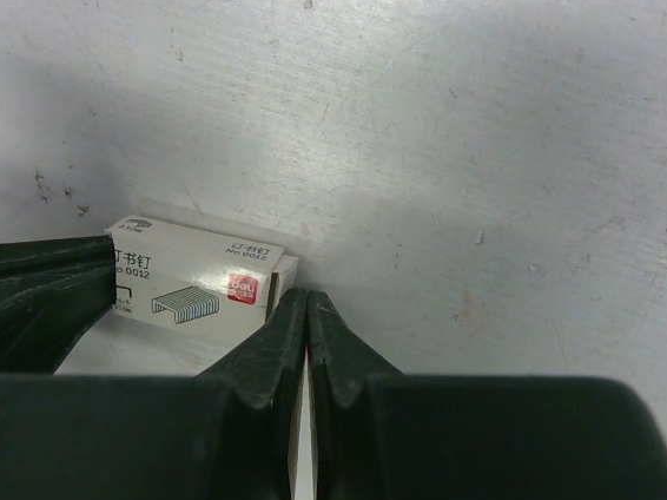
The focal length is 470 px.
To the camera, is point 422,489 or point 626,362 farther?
point 626,362

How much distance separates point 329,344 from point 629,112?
89mm

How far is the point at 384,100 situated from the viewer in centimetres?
12.1

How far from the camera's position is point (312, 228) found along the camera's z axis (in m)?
0.140

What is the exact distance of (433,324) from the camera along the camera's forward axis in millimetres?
145

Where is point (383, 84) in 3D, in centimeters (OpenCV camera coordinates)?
(1.3, -4.3, 12.0)

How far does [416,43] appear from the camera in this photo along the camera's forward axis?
11.4 centimetres

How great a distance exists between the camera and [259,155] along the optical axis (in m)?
0.135

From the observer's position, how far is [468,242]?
0.433ft

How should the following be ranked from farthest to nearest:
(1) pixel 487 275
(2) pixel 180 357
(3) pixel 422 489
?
(2) pixel 180 357
(1) pixel 487 275
(3) pixel 422 489

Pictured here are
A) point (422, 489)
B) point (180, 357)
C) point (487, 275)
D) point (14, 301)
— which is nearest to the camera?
point (422, 489)

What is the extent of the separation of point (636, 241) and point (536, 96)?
0.046 meters

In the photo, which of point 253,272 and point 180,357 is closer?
point 253,272

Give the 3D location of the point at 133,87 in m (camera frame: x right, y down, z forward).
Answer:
(-0.060, -0.048, 0.134)

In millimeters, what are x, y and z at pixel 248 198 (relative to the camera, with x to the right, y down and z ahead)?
(-26, -16, 141)

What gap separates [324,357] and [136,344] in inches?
4.54

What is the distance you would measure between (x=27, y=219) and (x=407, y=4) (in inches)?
5.80

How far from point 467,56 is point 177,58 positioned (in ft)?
0.258

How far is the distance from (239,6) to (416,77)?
0.164 ft

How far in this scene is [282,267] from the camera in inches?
5.38

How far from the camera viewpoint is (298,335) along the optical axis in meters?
0.104

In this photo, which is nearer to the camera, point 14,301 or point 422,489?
point 422,489

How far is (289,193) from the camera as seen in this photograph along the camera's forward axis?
13.8cm
